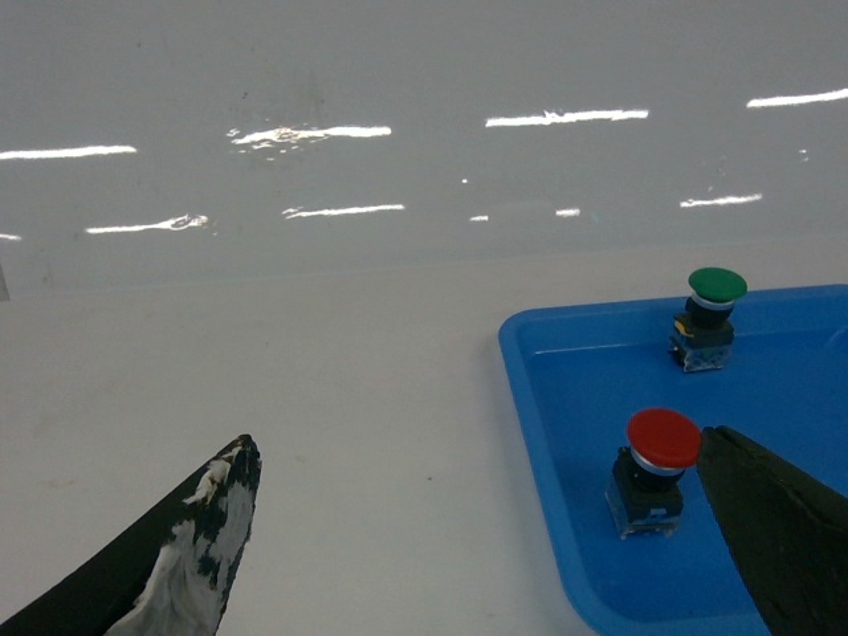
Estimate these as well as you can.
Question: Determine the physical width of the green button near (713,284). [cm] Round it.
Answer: 4 centimetres.

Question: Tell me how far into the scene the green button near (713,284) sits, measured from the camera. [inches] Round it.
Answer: 15 inches.

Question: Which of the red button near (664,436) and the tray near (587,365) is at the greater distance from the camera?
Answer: The tray.

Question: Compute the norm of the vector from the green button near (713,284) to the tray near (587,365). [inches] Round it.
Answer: 4 inches.

